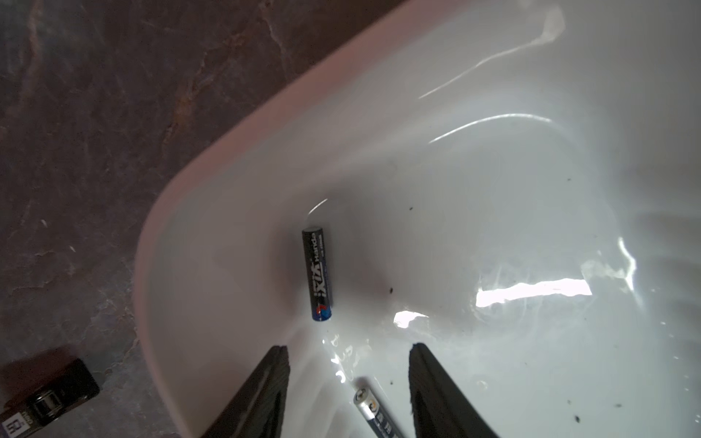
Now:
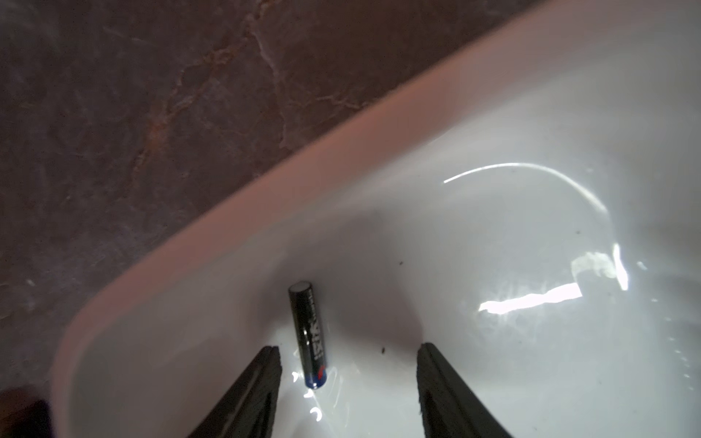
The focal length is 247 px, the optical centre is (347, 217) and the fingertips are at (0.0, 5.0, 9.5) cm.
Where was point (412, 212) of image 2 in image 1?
[422, 160]
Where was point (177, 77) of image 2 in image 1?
[201, 59]
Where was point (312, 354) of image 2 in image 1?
[313, 292]
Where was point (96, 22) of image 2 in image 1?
[135, 16]
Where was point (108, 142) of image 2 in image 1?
[142, 119]
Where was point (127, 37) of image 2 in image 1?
[161, 28]
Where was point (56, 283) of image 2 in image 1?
[94, 248]
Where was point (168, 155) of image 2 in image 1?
[192, 127]
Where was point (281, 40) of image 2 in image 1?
[287, 23]
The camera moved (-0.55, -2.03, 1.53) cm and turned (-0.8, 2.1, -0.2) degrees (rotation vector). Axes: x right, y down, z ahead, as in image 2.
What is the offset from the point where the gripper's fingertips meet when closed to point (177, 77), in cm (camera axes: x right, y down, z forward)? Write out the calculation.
Match in image 1: (201, 59)
Lens distortion: small, but non-square pixels can throw off triangulation
Estimated depth ≈ 10.1 cm
Right of the camera ≈ -7.0 cm
Down from the camera ≈ -5.4 cm
Offset = (right, down, depth) - fingertips = (-7.0, -5.4, 10.1) - (0.0, 5.0, 9.5) = (-7.0, -10.4, 0.6) cm
Would the fingertips close on that exact spot? no
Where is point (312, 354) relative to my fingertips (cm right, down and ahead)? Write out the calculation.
Match in image 1: (313, 292)
Lens distortion: small
Corrected for the turn = (313, 292) rotated by (0.8, -2.1, 0.2) degrees = (304, 289)
Shift in y = 289 - 354 = -65 px
Pixels from centre = 289 - 217 = 72 px
Depth = (focal length × move down - pixels from centre × move ahead) / shift = (247 × (-2.03) - 72 × 1.53) / (-65) = (-501.41 - 110.16) / (-65) = -611.57 / (-65) = 9.4 cm
Right of the camera ≈ -1.3 cm
Down from the camera ≈ 4.9 cm
Offset = (right, down, depth) - fingertips = (-1.3, 4.9, 9.4) - (0.0, 5.0, 9.5) = (-1.3, -0.1, -0.1) cm
Would the fingertips close on that exact spot? yes
